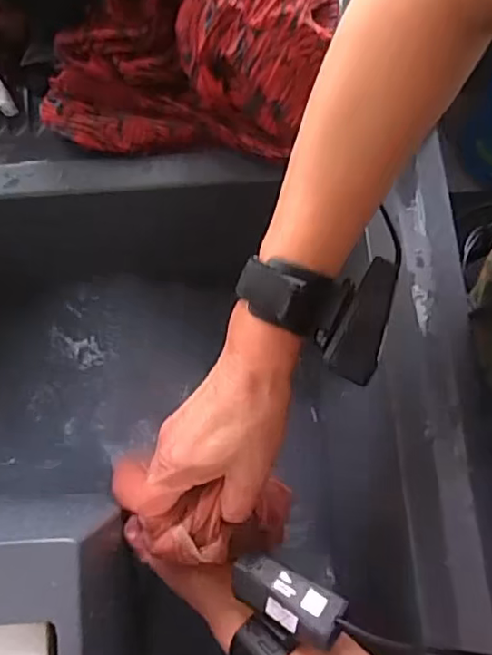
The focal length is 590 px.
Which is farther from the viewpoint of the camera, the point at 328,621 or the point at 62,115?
the point at 62,115

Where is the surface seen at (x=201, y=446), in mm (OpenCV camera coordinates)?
(-28, 70, 343)

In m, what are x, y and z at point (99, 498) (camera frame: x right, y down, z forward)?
(-0.135, 0.155, 0.523)

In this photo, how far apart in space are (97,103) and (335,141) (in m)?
0.23

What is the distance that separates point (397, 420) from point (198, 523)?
16.1 cm

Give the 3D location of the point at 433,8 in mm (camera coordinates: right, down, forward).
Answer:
(83, -143, 275)

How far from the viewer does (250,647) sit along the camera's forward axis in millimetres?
374

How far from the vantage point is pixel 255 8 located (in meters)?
0.38

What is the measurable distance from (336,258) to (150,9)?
245mm

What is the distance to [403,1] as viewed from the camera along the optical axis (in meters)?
0.28

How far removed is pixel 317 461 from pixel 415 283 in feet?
0.76

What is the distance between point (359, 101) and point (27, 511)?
0.43 metres

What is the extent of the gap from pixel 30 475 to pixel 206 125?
347 millimetres

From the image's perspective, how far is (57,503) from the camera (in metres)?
0.52

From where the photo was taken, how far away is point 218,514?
1.203 feet

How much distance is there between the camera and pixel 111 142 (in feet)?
1.46

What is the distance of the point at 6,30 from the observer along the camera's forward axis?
0.45m

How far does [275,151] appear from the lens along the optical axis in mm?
436

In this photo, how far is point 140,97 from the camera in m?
0.45
